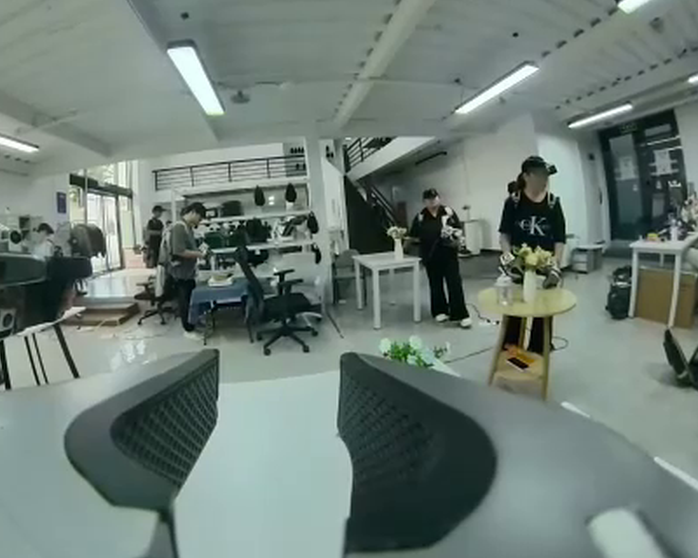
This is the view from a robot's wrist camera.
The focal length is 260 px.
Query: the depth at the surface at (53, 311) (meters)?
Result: Somewhere near 0.204 meters.
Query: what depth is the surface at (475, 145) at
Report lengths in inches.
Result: Around 179.0 inches.
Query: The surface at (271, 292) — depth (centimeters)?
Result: 318.4 centimeters or so.
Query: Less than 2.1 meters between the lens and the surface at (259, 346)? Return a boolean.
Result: false
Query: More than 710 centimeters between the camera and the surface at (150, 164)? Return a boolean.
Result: false
